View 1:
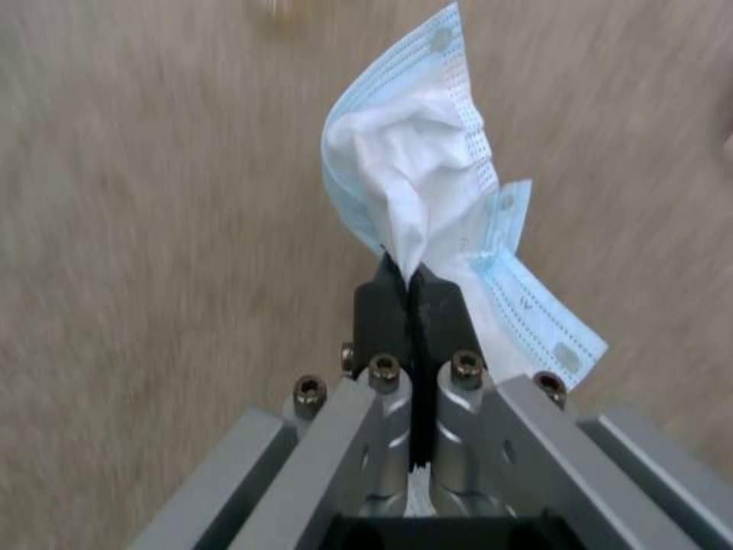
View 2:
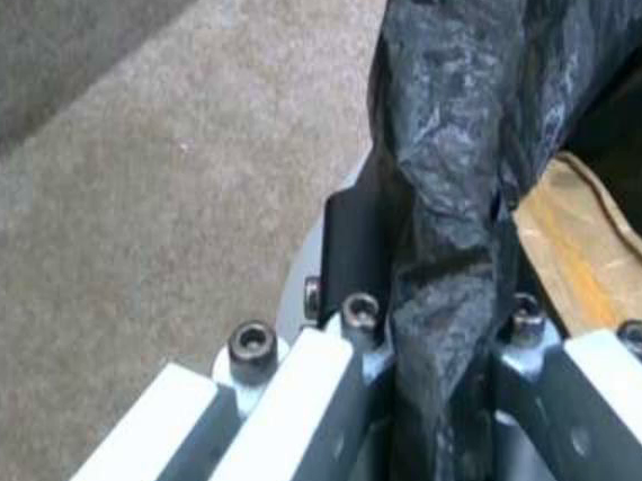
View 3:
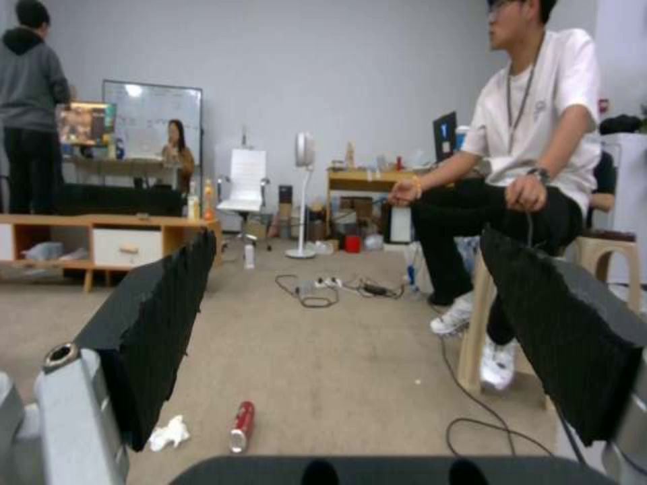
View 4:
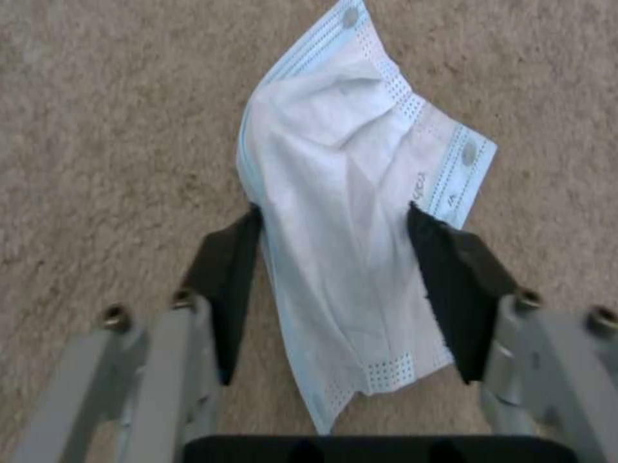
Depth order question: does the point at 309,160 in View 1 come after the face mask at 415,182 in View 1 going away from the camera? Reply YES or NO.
YES
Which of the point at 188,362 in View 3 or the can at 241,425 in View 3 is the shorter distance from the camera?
The can at 241,425 in View 3
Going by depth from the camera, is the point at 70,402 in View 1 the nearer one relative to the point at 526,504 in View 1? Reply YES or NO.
NO
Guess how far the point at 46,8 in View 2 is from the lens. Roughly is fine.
About 50 centimeters
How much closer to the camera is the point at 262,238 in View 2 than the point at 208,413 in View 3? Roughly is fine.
61 centimeters
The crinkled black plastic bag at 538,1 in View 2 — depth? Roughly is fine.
About 12 centimeters
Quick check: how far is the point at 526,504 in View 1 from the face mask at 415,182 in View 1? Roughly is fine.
About 9 centimeters
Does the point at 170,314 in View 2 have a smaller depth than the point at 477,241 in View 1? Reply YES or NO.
NO
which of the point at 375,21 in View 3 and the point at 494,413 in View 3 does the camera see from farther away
The point at 375,21 in View 3
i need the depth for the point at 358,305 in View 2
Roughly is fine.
About 11 centimeters
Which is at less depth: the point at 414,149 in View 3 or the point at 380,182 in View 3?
The point at 380,182 in View 3
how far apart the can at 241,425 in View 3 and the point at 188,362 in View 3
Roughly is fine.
About 56 centimeters
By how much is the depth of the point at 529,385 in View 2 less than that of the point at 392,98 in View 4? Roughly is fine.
4 centimeters
